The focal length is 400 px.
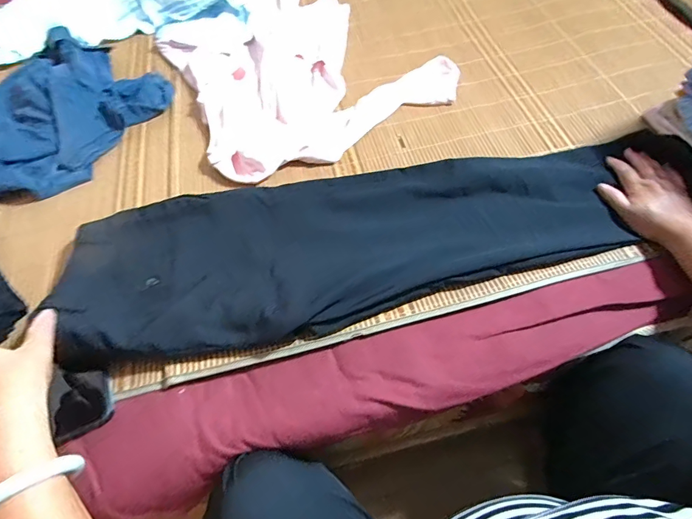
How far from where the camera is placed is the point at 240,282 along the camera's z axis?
535 mm

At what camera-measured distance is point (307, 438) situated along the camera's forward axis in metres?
0.458

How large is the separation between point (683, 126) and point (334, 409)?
0.648 meters

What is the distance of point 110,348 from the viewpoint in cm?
47.2

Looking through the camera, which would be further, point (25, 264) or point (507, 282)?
point (25, 264)

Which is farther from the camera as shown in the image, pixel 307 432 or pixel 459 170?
pixel 459 170

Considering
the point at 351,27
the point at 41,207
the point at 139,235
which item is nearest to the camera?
the point at 139,235

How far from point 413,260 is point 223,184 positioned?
0.335 m

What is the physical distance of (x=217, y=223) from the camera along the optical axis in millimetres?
593

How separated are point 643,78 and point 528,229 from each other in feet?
1.257

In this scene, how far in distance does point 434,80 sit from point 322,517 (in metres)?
0.722

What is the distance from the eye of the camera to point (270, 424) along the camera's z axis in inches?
18.13

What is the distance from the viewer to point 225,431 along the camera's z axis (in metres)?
0.463

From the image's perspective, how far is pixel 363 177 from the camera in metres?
0.597

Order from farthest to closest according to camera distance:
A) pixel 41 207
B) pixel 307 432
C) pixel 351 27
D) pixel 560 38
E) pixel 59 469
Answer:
pixel 351 27 > pixel 560 38 > pixel 41 207 > pixel 307 432 > pixel 59 469

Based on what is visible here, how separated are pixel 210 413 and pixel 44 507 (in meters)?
0.168

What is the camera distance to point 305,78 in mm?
769

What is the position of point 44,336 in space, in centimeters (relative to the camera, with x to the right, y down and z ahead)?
(-30.8, 7.9, 42.7)

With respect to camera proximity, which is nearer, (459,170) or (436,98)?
(459,170)

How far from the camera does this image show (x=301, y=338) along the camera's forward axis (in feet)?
1.638

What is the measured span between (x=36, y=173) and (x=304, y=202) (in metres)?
0.449

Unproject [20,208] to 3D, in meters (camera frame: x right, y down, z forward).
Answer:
(-0.510, -0.080, 0.653)

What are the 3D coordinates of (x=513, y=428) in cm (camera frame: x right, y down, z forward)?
(26.3, 26.5, 61.5)
